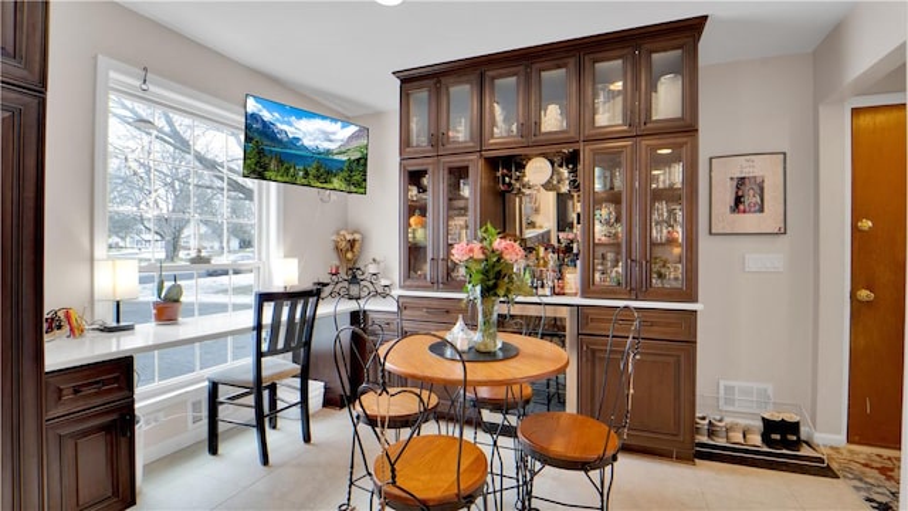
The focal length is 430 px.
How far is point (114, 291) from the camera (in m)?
2.32
